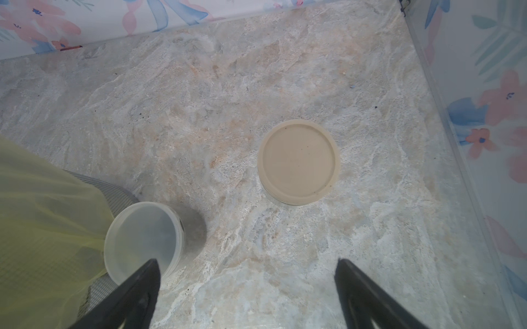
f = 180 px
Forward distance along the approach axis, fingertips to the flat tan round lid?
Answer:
Roughly 103 mm
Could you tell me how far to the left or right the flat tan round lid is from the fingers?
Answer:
44 mm to the right
